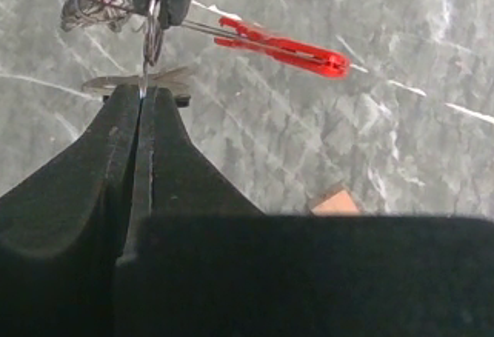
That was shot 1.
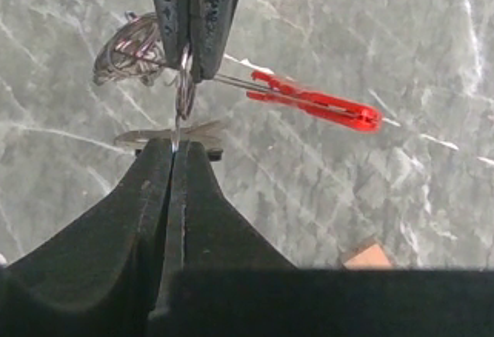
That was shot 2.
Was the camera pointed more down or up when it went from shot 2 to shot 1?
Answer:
Down
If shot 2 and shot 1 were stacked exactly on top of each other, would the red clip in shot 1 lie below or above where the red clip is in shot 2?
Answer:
Above
